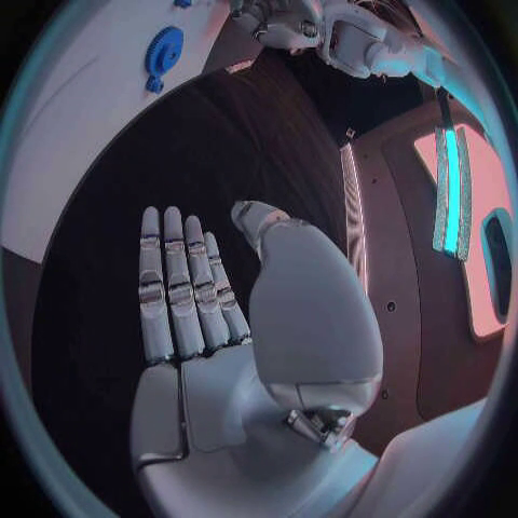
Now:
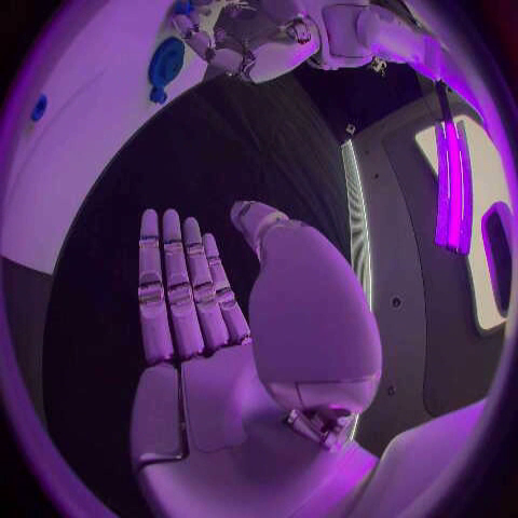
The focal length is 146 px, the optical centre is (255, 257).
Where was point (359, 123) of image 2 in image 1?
[359, 128]
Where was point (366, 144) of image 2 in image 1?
[365, 148]
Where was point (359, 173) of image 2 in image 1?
[358, 177]
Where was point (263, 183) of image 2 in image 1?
[261, 183]
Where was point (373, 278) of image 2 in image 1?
[369, 282]
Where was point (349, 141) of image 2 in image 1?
[348, 145]
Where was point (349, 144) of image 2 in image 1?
[348, 147]
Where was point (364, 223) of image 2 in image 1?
[361, 227]
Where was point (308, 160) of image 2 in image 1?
[306, 162]
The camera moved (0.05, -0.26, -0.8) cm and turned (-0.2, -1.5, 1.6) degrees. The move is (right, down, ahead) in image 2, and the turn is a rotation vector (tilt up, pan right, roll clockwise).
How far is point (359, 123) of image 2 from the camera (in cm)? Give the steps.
Match in image 1: (359, 128)
Lens distortion: too large to triangulate
Estimated depth ≈ 172.3 cm
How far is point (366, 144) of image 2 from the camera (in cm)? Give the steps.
Match in image 1: (365, 148)
Lens distortion: too large to triangulate
Estimated depth ≈ 172.0 cm
